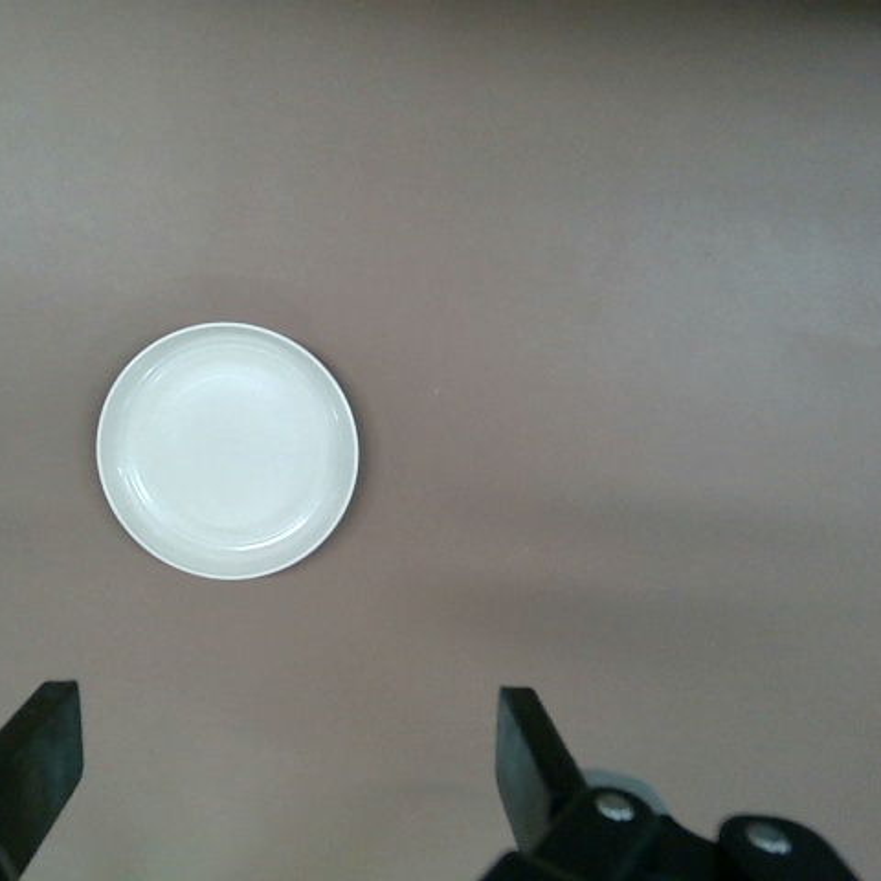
Query: fingers to the plate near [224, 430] how far
I need it in centimetres. Digits only.
Result: 40.3
